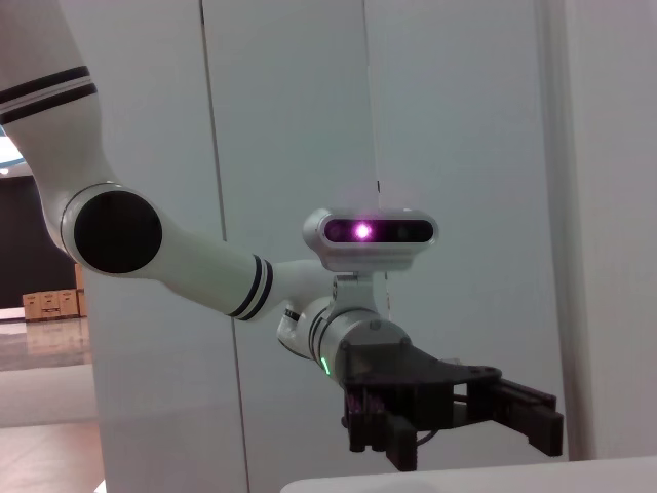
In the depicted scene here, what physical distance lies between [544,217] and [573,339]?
280 millimetres

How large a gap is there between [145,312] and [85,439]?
154.6cm

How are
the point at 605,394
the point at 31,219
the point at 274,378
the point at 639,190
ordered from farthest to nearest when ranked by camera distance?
the point at 31,219 > the point at 274,378 > the point at 605,394 > the point at 639,190

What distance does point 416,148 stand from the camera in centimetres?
147.2

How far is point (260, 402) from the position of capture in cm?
155.0

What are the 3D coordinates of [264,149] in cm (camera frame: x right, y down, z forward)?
(-18.1, -25.1, 156.9)

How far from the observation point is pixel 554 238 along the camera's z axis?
1403 millimetres

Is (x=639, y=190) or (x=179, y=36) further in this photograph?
(x=179, y=36)

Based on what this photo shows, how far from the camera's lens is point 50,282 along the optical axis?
20.636 feet

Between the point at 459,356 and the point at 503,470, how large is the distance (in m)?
0.783

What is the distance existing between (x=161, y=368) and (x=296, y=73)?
31.80 inches

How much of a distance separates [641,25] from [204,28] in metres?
1.029

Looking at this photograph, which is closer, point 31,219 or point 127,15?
point 127,15

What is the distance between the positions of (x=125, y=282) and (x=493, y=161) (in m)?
0.944

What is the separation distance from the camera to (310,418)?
1538 mm

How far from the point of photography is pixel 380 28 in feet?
4.861

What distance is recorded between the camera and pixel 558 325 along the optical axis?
141.6 cm

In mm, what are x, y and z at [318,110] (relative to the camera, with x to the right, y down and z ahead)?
(-42, -342, 1535)

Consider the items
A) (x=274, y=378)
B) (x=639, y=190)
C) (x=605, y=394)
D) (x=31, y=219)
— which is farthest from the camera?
(x=31, y=219)

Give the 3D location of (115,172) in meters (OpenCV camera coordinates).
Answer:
(-0.571, -0.199, 1.621)

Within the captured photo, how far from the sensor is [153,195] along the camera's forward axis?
1608 mm

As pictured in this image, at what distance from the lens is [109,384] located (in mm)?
1577

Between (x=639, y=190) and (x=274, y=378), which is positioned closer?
(x=639, y=190)
